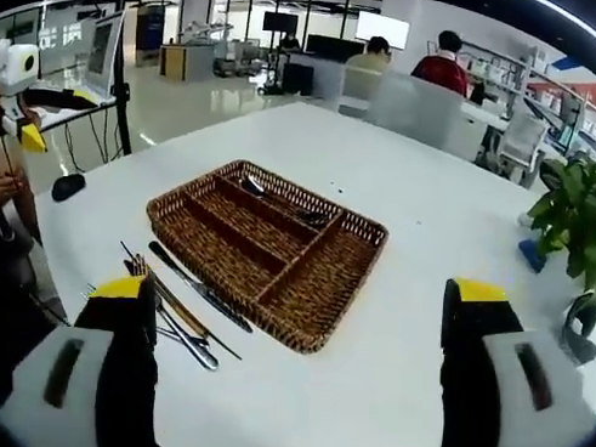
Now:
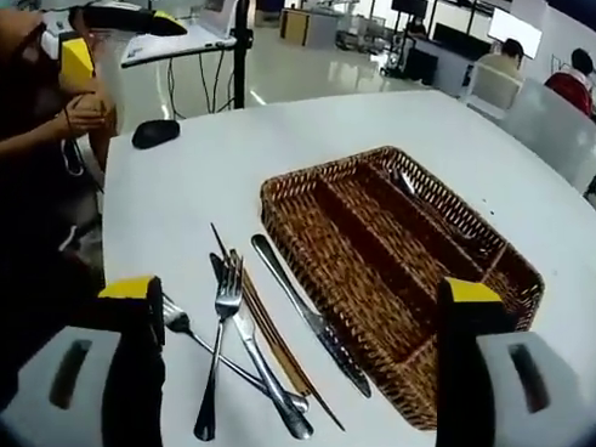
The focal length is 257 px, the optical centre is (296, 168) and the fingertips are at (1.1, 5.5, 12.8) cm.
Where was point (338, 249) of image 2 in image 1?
[207, 239]
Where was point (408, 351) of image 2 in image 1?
[272, 296]
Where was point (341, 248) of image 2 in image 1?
[210, 238]
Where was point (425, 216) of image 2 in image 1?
[268, 205]
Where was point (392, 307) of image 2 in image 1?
[252, 269]
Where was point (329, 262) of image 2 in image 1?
[202, 249]
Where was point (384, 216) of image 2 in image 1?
[239, 211]
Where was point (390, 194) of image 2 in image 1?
[241, 196]
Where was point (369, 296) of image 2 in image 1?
[234, 265]
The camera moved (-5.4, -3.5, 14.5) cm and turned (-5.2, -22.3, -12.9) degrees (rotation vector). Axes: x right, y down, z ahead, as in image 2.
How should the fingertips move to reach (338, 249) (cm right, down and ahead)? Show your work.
Same point in image 1: (207, 239)
Lens distortion: small
With the camera's turn undone = (207, 239) rotated by (5.2, 22.3, 12.9) degrees = (300, 202)
Shift in y = 202 − 249 = -47 px
Pixels from centre = 202 − 168 = 34 px
Depth = (focal length × move down − pixels from centre × move ahead) ÷ shift = (257 × (-3.5) − 34 × 14.5) ÷ (-47) = (-899.5 − 493) ÷ (-47) = -1392.5 ÷ (-47) = 29.6 cm
Right of the camera ≈ 5.0 cm
Down from the camera ≈ 9.8 cm
From the fingertips = (right, down, depth) − fingertips = (5.0, 9.8, 29.6) − (1.1, 5.5, 12.8) = (3.9, 4.3, 16.8) cm
Is that point where the fingertips would close? no
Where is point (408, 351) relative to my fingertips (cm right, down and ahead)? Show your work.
Same point in image 1: (272, 296)
Lens distortion: too large to triangulate
Depth ≈ 19.4 cm
Right of the camera ≈ 11.4 cm
Down from the camera ≈ 18.7 cm
From the fingertips = (right, down, depth) − fingertips = (11.4, 18.7, 19.4) − (1.1, 5.5, 12.8) = (10.3, 13.2, 6.6) cm
Is that point where the fingertips would close? no
